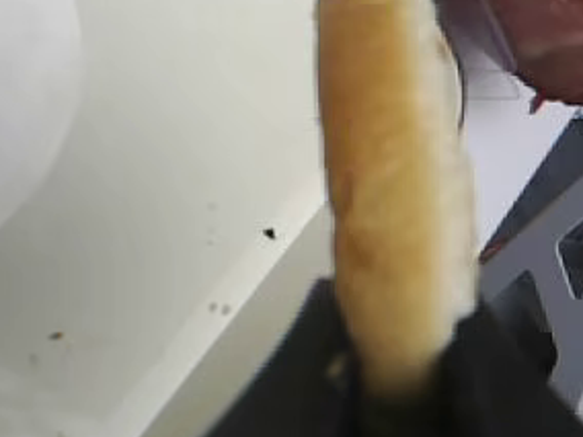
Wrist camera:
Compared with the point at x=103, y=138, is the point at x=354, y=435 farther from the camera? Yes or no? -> No
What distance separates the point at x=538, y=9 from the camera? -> The point at x=538, y=9 appears at a camera distance of 27.7 cm.
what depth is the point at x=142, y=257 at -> The point at x=142, y=257 is at a depth of 26.0 cm.
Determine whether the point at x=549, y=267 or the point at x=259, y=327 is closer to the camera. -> Between the point at x=549, y=267 and the point at x=259, y=327, the lens is nearest to the point at x=259, y=327.
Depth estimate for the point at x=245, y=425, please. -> The point at x=245, y=425 lies at roughly 8.7 cm from the camera.
